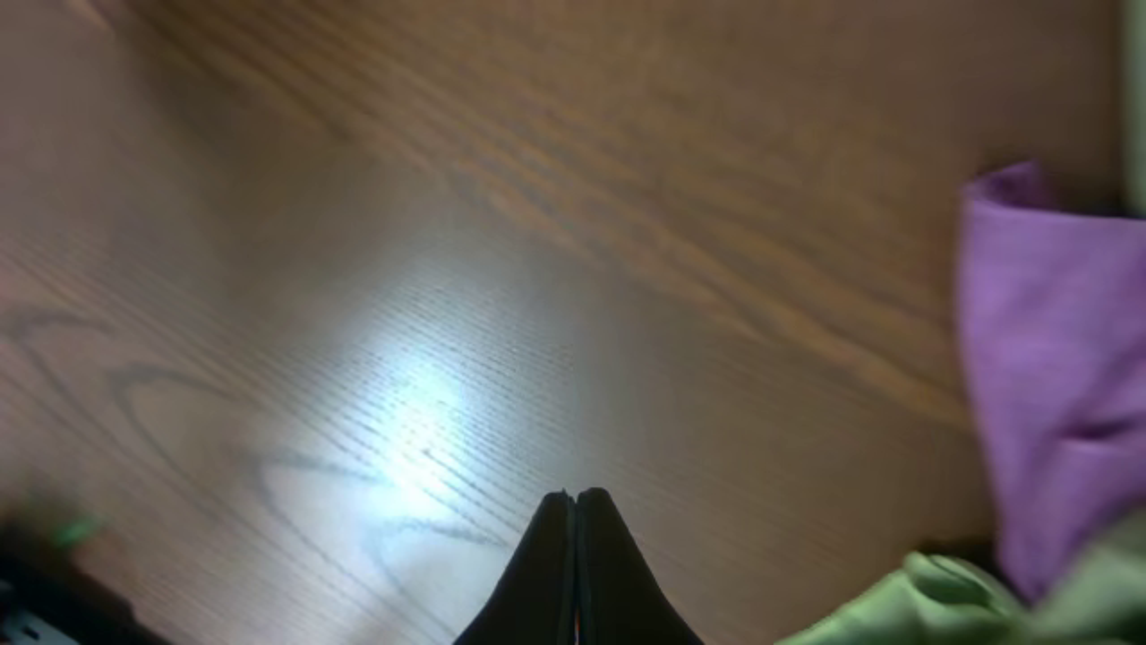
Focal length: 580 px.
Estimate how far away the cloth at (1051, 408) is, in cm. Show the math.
Real span ≈ 18.1 cm
Edges: (1051, 197), (1051, 586)
Span in pixels = 586 - 197 = 389 px
Distance = focal length * real span / span in pixels = 580 * 18.1 / 389 = 27.0 cm
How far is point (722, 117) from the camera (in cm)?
30.1
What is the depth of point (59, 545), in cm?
42.6
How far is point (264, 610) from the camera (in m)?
0.398
